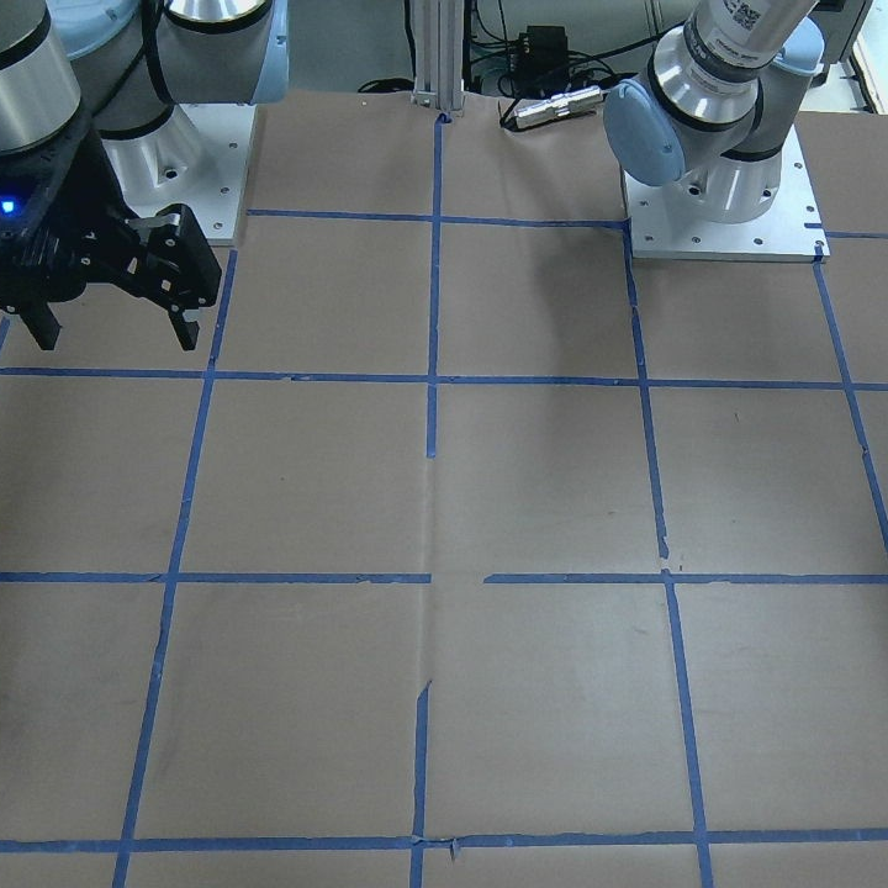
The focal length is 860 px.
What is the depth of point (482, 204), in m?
1.10
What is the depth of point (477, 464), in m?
0.92
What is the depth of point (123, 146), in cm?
99.6
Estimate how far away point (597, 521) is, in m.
0.89
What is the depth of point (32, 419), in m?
0.92
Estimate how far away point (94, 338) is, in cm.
97.9
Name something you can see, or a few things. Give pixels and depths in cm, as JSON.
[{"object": "aluminium frame post", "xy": [439, 45], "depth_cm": 110.8}]
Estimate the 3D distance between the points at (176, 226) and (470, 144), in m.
0.75
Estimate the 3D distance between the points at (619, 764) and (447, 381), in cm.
44.4
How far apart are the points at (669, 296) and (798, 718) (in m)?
0.51
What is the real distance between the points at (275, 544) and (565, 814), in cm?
37.7
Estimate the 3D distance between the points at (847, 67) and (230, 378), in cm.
200.2
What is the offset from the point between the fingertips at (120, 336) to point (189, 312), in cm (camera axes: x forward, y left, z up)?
-3.0, -5.6, 1.1
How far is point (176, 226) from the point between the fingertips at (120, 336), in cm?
12.0
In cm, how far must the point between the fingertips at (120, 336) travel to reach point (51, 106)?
18.8
